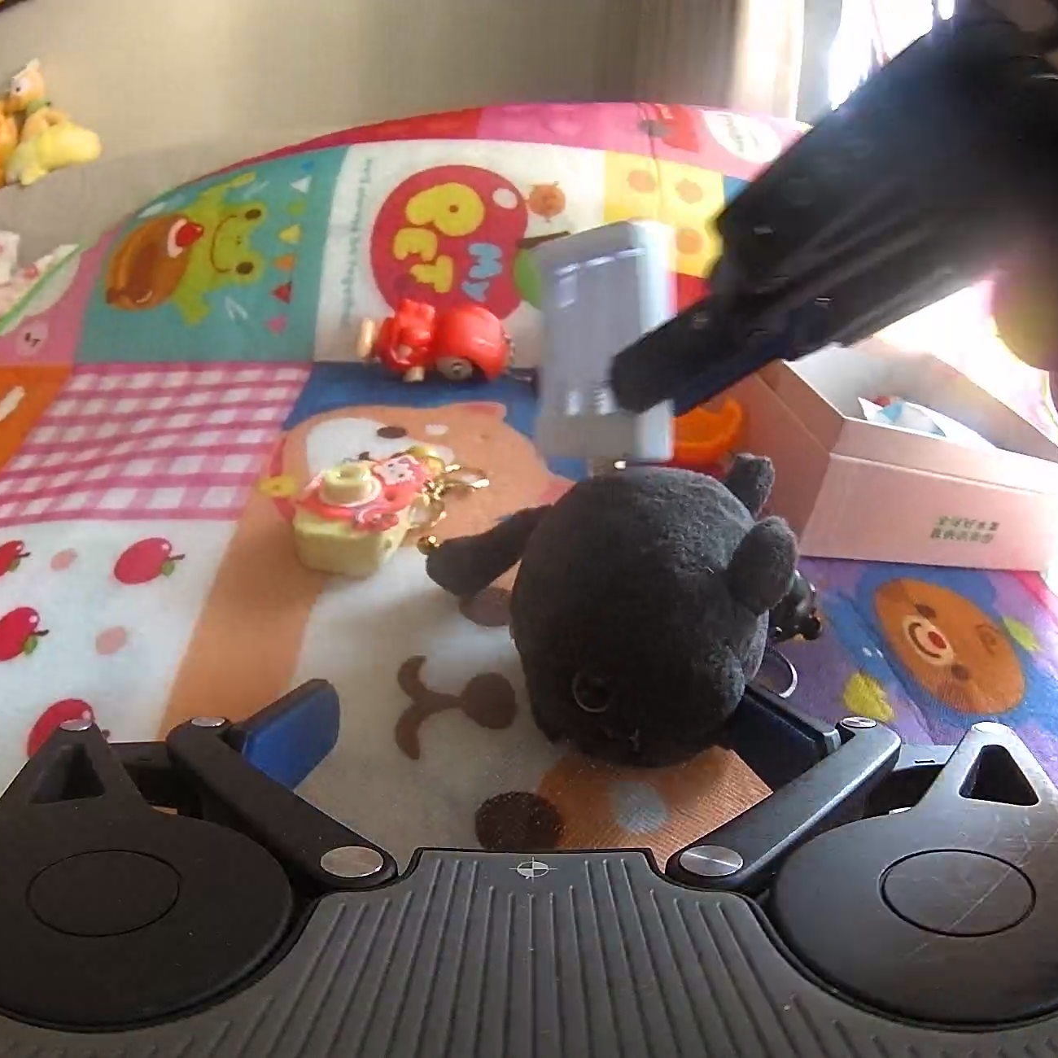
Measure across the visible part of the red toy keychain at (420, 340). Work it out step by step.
Physical span ~ 9.7 cm
Edge pixels: (358, 340), (509, 340)
Span in the image = 509 - 358 = 151 px
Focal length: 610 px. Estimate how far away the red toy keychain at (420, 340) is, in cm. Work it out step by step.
Distance = focal length * physical span / span in the image = 610 * 9.7 / 151 = 39.2 cm
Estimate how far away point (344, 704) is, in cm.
17.4
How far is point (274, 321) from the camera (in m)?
0.39
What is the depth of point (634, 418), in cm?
16.7
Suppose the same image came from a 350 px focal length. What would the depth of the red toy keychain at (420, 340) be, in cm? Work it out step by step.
Distance = focal length * physical span / span in the image = 350 * 9.7 / 151 = 22.5 cm
